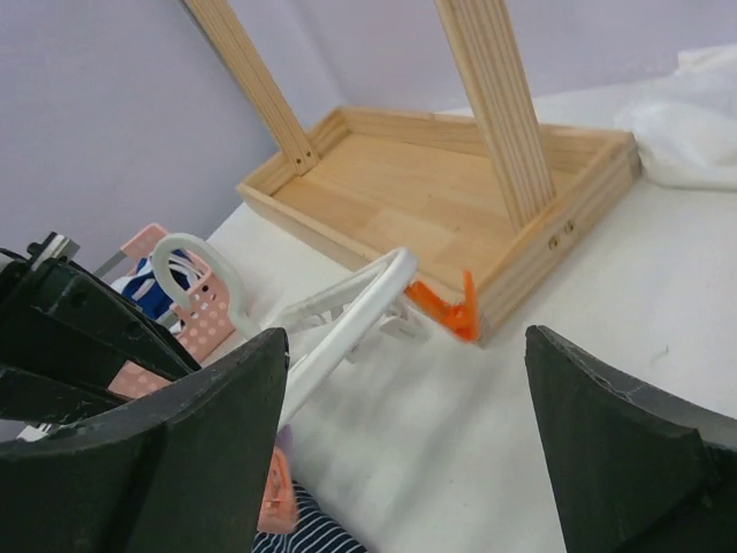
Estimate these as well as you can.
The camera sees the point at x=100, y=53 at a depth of 80.6cm.
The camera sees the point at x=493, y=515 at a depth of 31.5cm.
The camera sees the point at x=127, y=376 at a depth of 24.7cm.
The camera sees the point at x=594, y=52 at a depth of 59.1cm.
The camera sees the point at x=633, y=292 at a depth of 37.8cm.
